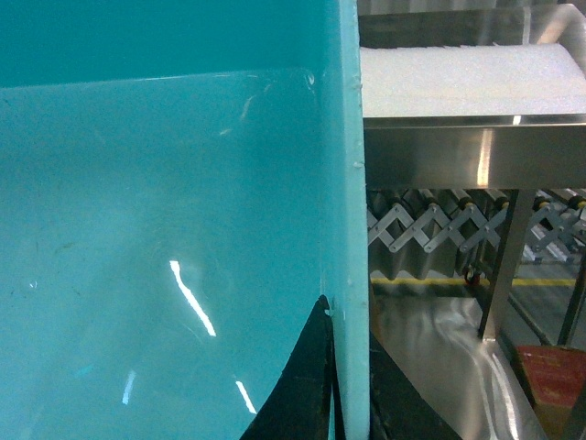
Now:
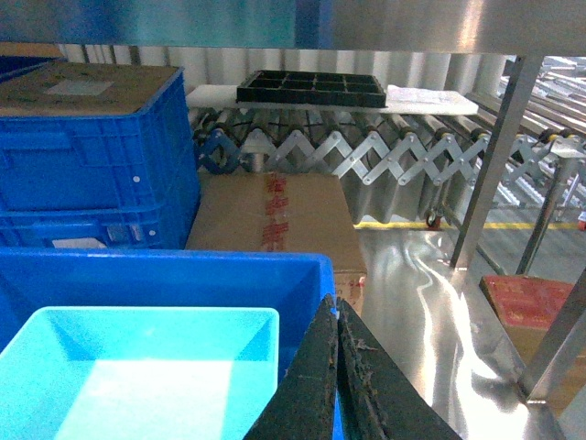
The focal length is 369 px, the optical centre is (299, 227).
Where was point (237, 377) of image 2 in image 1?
out of view
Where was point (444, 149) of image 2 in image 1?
[468, 218]
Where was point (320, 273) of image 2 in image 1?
hidden
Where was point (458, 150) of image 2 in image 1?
[482, 219]
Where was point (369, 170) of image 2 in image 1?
[395, 238]
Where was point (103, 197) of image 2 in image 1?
hidden
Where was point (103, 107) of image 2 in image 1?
hidden
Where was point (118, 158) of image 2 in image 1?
hidden
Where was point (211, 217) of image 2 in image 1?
hidden
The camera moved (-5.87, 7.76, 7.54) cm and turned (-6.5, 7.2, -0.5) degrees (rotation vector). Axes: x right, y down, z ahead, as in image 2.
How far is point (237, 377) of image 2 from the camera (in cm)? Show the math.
Same point in image 1: out of view, so can't triangulate
Depth: about 52.1 cm
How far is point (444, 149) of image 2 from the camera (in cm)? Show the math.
Same point in image 1: (468, 218)
Lens distortion: small
Corrected for the turn = (468, 218) rotated by (6.5, -7.2, 0.5) degrees = (416, 178)
Shift in y = 178 - 149 = 29 px
Pixels from centre = 178 - 227 = -49 px
Depth = (focal length * move down - pixels from centre * move ahead) / shift = (369 * 7.76 - (-49) * 7.54) / 29 = (2863.44 - (-369.46)) / 29 = 3232.9 / 29 = 111.5 cm
